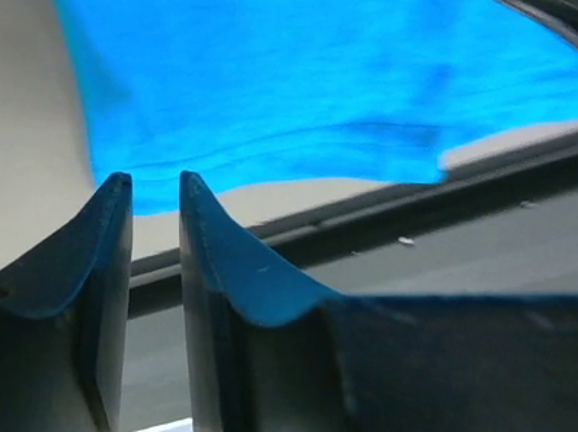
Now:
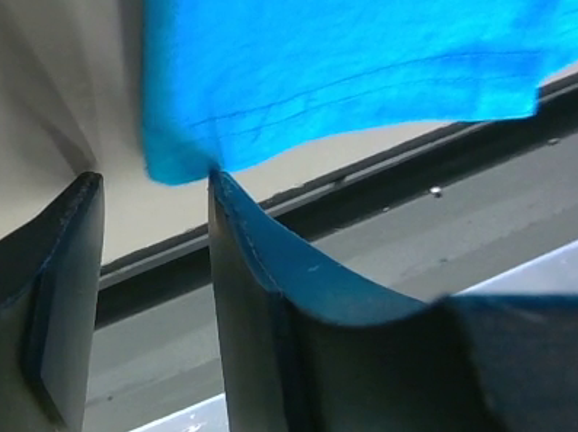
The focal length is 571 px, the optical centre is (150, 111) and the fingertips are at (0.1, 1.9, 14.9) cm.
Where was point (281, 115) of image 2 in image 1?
[206, 166]
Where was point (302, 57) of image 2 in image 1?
[216, 120]
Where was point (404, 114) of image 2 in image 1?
[319, 170]
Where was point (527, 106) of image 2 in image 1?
[431, 173]
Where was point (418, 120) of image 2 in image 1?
[335, 176]
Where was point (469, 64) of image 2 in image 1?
[373, 133]
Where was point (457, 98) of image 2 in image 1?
[366, 160]
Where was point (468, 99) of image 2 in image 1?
[374, 162]
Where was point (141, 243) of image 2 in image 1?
[145, 253]
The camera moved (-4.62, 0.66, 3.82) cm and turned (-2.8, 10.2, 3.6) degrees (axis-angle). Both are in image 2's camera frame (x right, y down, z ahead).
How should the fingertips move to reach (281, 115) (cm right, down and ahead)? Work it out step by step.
Same point in image 1: (206, 166)
Lens distortion: small
Without the rotation = (206, 166) rotated by (2.8, -10.2, -3.6) degrees = (107, 137)
Parallax in x = 107 − 281 = -174 px
Pixels from centre = 107 − 150 = -43 px
Depth = (focal length × move right − pixels from centre × move ahead) ÷ parallax = (571 × (-4.62) − (-43) × 3.82) ÷ (-174) = (-2638.02 − (-164.26)) ÷ (-174) = -2473.76 ÷ (-174) = 14.2 cm
Right of the camera = (x − centre x) × depth ÷ focal length = (281 − 150) × 14.2 ÷ 571 = 3.3 cm
Down from the camera = (y − centre y) × depth ÷ focal length = (115 − 111) × 14.2 ÷ 571 = 0.1 cm
From the fingertips = (right, down, depth) − fingertips = (3.3, 0.1, 14.2) − (0.1, 1.9, 14.9) = (3.2, -1.8, -0.7) cm
If I closed now, would that point be between the fingertips? maybe
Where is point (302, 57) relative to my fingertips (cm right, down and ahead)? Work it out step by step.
Same point in image 1: (216, 120)
Lens distortion: small
Without the rotation = (216, 120) rotated by (2.8, -10.2, -3.6) degrees = (114, 91)
Parallax in x = 114 − 302 = -188 px
Pixels from centre = 114 − 150 = -36 px
Depth = (focal length × move right − pixels from centre × move ahead) ÷ parallax = (571 × (-4.62) − (-36) × 3.82) ÷ (-188) = (-2638.02 − (-137.52)) ÷ (-188) = -2500.5 ÷ (-188) = 13.3 cm
Right of the camera = (x − centre x) × depth ÷ focal length = (302 − 150) × 13.3 ÷ 571 = 3.5 cm
Down from the camera = (y − centre y) × depth ÷ focal length = (57 − 111) × 13.3 ÷ 571 = -1.3 cm
From the fingertips = (right, down, depth) − fingertips = (3.5, -1.3, 13.3) − (0.1, 1.9, 14.9) = (3.4, -3.2, -1.6) cm
If I closed now, would that point be between the fingertips? no
